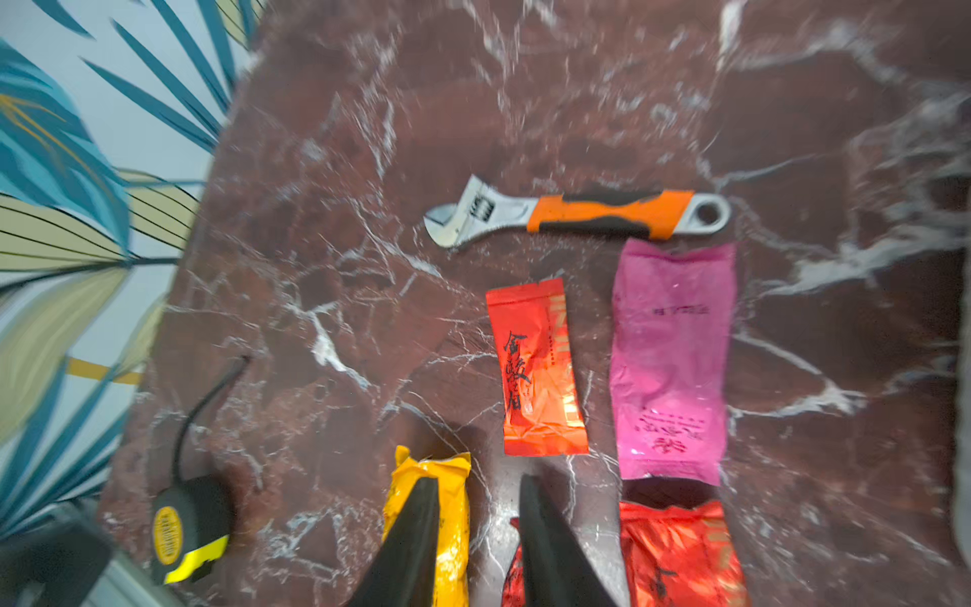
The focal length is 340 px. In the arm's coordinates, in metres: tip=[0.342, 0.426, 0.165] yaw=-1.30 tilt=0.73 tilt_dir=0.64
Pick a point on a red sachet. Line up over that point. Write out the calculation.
Red sachet: pixel (544, 428)
Going straight down, the gripper lands at: (543, 427)
Offset right in the image: about 0.000 m
Offset up in the image: about 0.000 m
Image right, in the arm's axes = (cos(yaw), sin(yaw)) = (cos(-1.30), sin(-1.30)) = (0.267, -0.964)
Image up, in the arm's axes = (-sin(yaw), cos(yaw)) = (0.964, 0.267)
Move = offset right * image right + offset up * image up = 0.000 * (0.267, -0.964) + 0.000 * (0.964, 0.267) = (0.000, 0.000) m
Target = tip + move = (0.342, 0.426) + (0.000, 0.000) = (0.342, 0.426) m
Length of the move = sqrt(0.000^2 + 0.000^2) = 0.000 m
Already lined up (within 0.02 m)? 0.000 < 0.02, so yes
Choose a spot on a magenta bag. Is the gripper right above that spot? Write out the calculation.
Magenta bag: pixel (672, 294)
Going straight down, the gripper lands at: (543, 427)
Offset right in the image: about 0.075 m
Offset up in the image: about 0.071 m
Image right, in the arm's axes = (cos(yaw), sin(yaw)) = (cos(-1.30), sin(-1.30)) = (0.267, -0.964)
Image up, in the arm's axes = (-sin(yaw), cos(yaw)) = (0.964, 0.267)
Move = offset right * image right + offset up * image up = 0.075 * (0.267, -0.964) + 0.071 * (0.964, 0.267) = (0.088, -0.053) m
Target = tip + move = (0.342, 0.426) + (0.088, -0.053) = (0.430, 0.373) m
Length of the move = sqrt(0.088^2 + (-0.053)^2) = 0.103 m
Lined up (within 0.02 m)? 0.103 >= 0.02, so no
